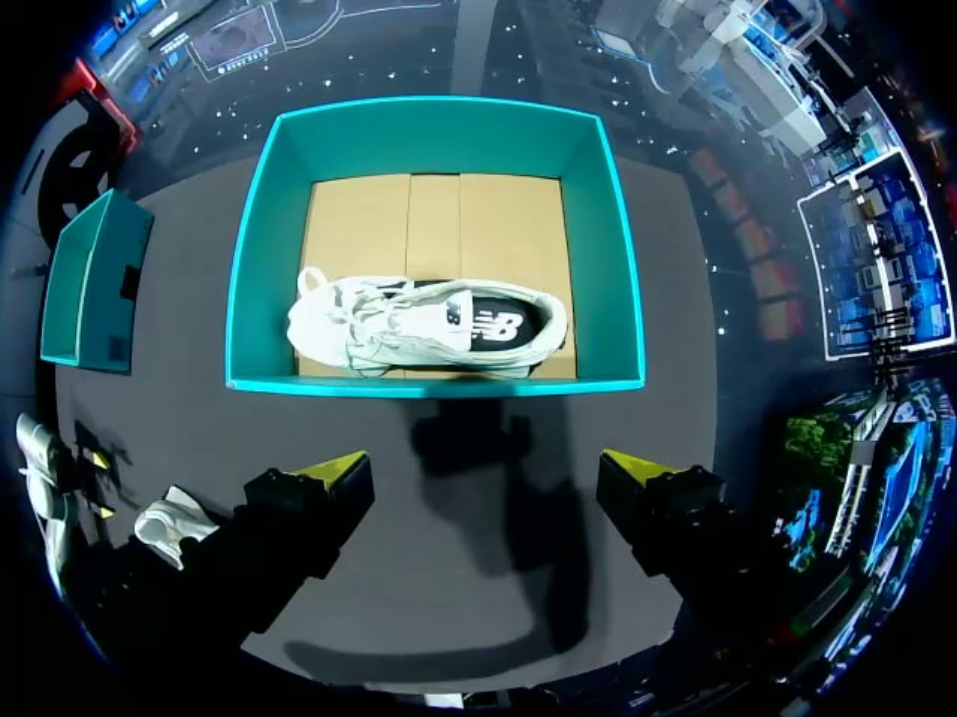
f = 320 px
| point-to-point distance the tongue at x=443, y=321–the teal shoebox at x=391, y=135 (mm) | 240 |
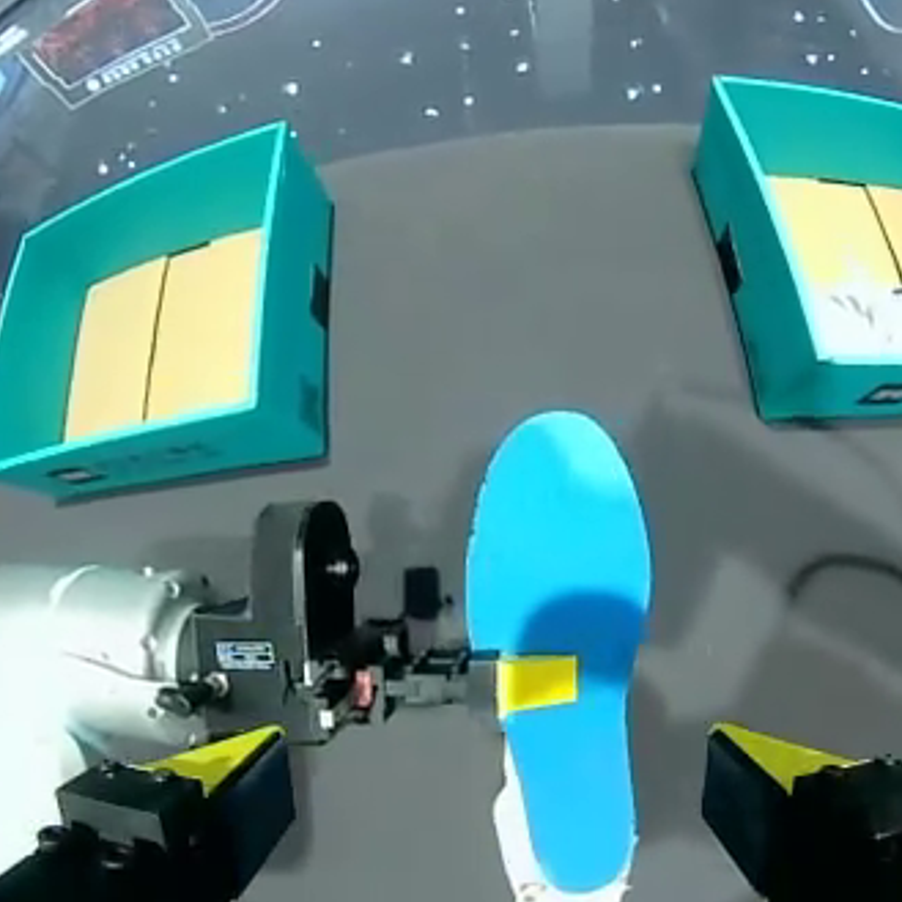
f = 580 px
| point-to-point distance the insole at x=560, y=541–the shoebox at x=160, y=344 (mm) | 544 |
